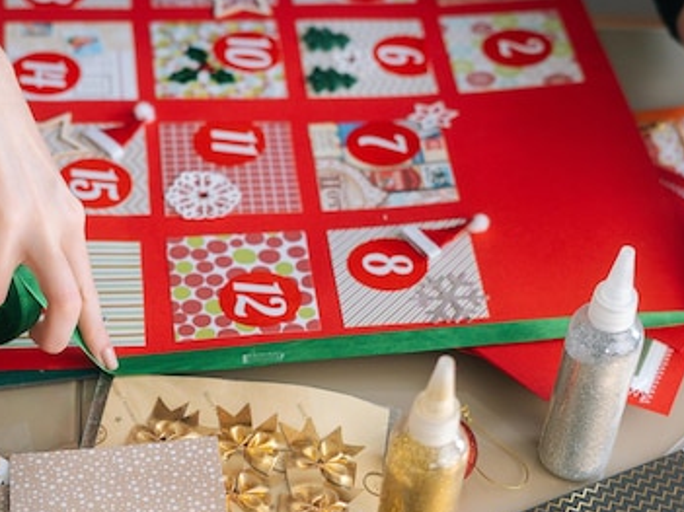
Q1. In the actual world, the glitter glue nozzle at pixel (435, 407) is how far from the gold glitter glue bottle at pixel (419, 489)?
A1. My estimate is 5.1 centimeters.

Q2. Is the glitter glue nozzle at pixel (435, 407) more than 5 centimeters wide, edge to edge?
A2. no

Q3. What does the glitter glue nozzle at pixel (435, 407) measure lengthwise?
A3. Approximately 4.0 centimeters.

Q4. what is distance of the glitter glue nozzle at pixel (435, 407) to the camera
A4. Roughly 87.5 centimeters from the viewpoint.

